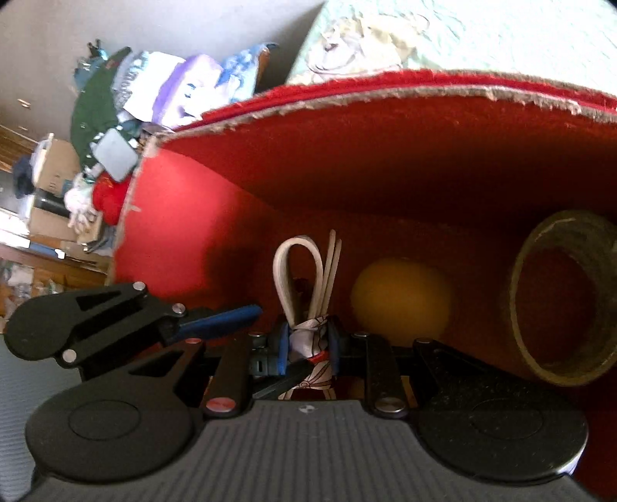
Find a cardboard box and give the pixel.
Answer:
[54,166]

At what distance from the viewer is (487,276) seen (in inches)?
6.10

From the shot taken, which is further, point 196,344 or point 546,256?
point 546,256

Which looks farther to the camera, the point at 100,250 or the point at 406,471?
the point at 100,250

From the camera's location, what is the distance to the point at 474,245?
16.3 centimetres

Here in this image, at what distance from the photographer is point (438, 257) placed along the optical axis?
175 millimetres

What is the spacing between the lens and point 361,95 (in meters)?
0.083

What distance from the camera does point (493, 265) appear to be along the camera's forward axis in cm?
15.4

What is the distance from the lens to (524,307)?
0.442 feet

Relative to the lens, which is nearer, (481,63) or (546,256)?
(546,256)

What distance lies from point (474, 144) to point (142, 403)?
0.127 m

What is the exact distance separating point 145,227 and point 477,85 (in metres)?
0.188

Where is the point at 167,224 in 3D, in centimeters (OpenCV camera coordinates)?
(-9.5, -1.8, 17.8)

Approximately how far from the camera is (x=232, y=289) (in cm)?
23.7

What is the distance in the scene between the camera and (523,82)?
55mm

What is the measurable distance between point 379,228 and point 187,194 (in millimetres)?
138

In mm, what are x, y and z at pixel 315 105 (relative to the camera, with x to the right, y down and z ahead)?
(2, -52, 94)

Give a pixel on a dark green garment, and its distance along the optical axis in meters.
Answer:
(93, 112), 0.376 meters

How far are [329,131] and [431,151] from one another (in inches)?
1.66
